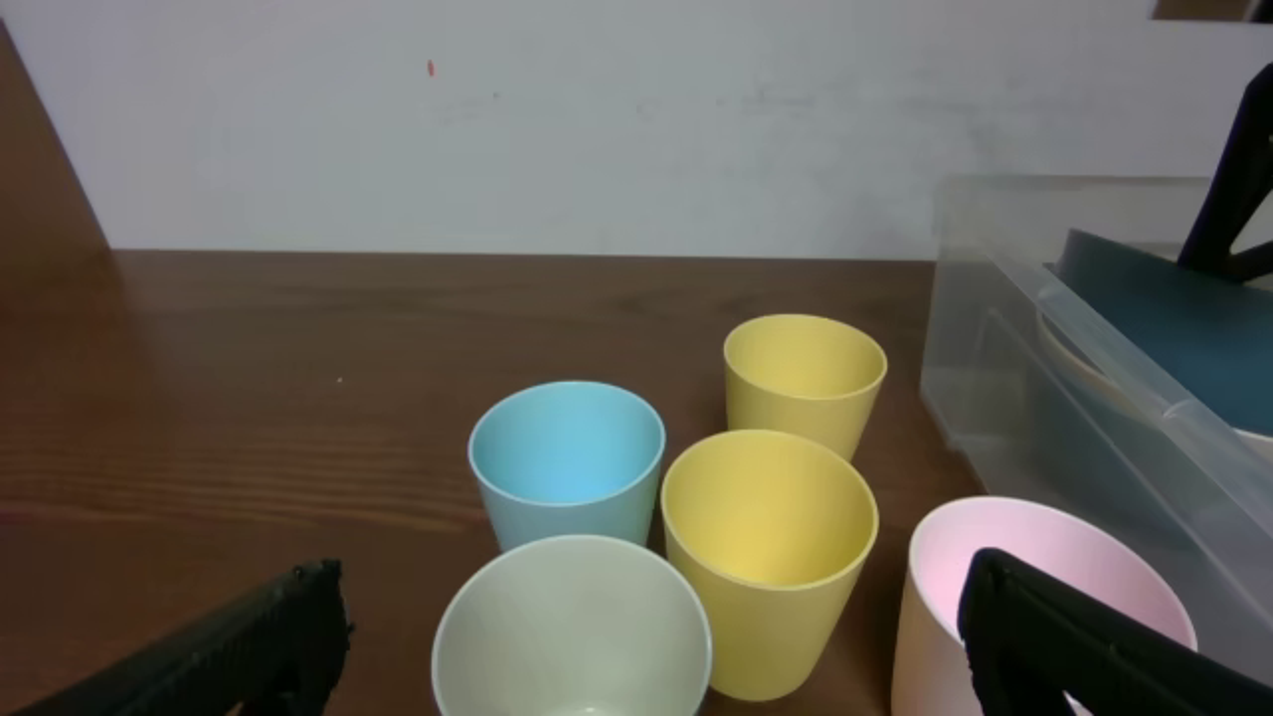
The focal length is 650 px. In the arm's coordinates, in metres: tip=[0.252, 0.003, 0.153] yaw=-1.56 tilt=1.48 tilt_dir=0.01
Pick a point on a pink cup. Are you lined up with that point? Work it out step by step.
Pink cup: pixel (1031, 530)
Spot straight below the gripper: below the image
Gap right in the image ≈ 0.139 m
Gap up in the image ≈ 0.097 m
Image right, in the arm's axes = (cos(yaw), sin(yaw)) = (cos(-1.56), sin(-1.56)) = (0.011, -1.000)
Image up, in the arm's axes = (-sin(yaw), cos(yaw)) = (1.000, 0.011)
Move = gap right × image right + gap up × image up = 0.139 × (0.011, -1.000) + 0.097 × (1.000, 0.011) = (0.099, -0.138) m
New position = tip + move = (0.252, 0.003) + (0.099, -0.138) = (0.351, -0.135) m
Length of the move = √(0.099² + (-0.138)²) = 0.170 m
Lined up (within 0.02 m)? 0.170 ≥ 0.02, so no
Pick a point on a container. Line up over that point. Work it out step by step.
Container: pixel (1085, 436)
Spot straight below the gripper: below the image
Gap right in the image ≈ 0.172 m
Gap up in the image ≈ 0.130 m
Image right, in the arm's axes = (cos(yaw), sin(yaw)) = (cos(-1.56), sin(-1.56)) = (0.011, -1.000)
Image up, in the arm's axes = (-sin(yaw), cos(yaw)) = (1.000, 0.011)
Move = gap right × image right + gap up × image up = 0.172 × (0.011, -1.000) + 0.130 × (1.000, 0.011) = (0.132, -0.171) m
New position = tip + move = (0.252, 0.003) + (0.132, -0.171) = (0.384, -0.168) m
Length of the move = √(0.132² + (-0.171)²) = 0.216 m
Already lined up (within 0.02 m)? 0.216 ≥ 0.02, so no
